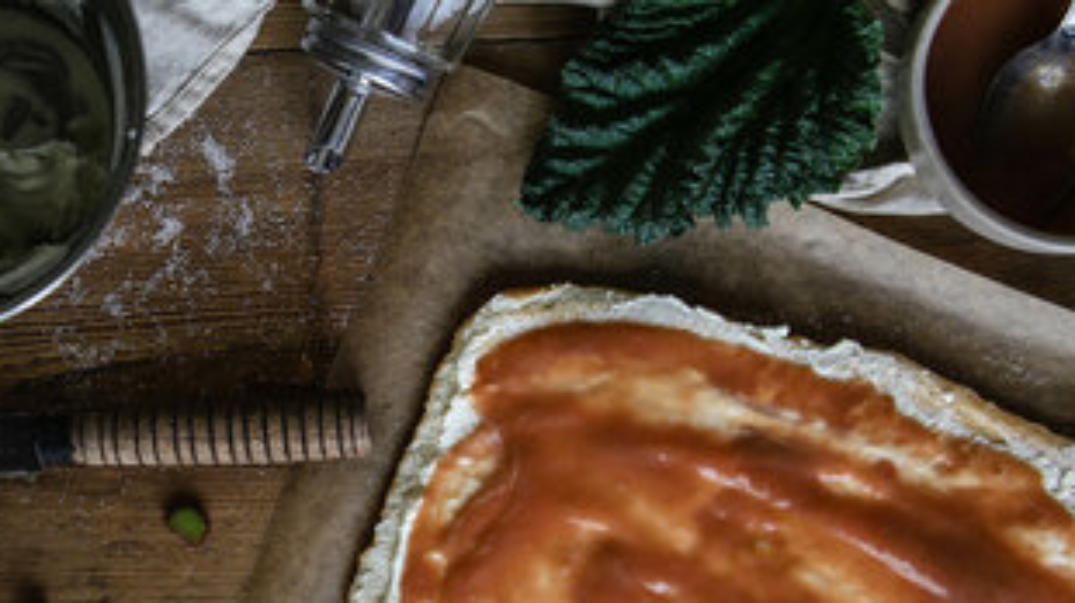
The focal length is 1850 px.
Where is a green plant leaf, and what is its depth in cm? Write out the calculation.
Location: (712, 95)
Edge pixels: (525, 209), (865, 8)
Size in pixels = sqrt((865 - 525)**2 + (209 - 8)**2) = 395 px
True size ~ 13.8 cm
Depth = focal length * true size / size in pixels = 1850 * 13.8 / 395 = 64.6 cm
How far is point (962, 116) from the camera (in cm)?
65.2
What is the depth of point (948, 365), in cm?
68.9
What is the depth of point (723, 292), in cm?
69.4
